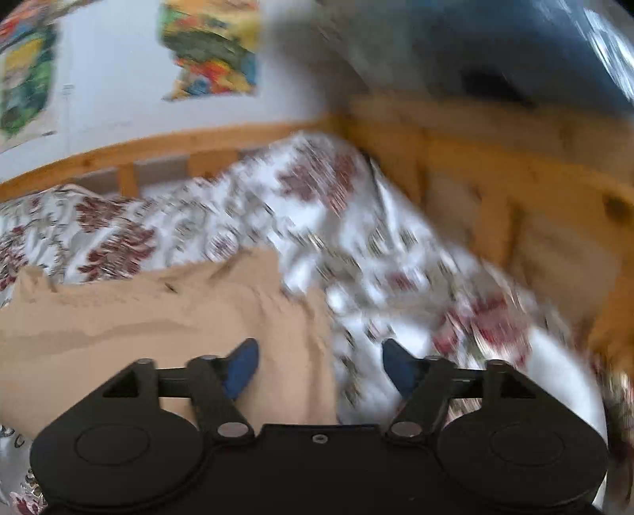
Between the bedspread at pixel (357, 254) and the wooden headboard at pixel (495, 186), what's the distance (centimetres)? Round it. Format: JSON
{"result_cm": 19}
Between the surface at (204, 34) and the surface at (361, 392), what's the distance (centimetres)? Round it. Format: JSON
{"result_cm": 81}
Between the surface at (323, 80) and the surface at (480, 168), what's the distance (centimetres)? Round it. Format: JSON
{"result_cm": 55}
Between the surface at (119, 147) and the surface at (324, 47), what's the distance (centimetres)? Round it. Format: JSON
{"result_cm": 57}
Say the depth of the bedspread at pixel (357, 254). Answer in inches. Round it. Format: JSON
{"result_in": 15}
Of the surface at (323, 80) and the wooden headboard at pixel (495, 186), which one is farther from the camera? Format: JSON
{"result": "surface at (323, 80)"}
